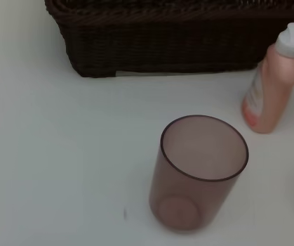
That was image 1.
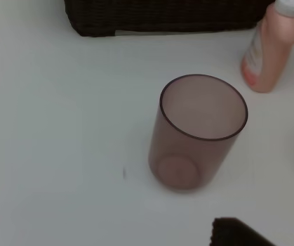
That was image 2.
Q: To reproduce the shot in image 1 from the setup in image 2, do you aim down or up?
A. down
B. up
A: B
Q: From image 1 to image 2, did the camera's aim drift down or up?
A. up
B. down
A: B
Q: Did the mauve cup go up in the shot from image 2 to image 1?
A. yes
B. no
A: B
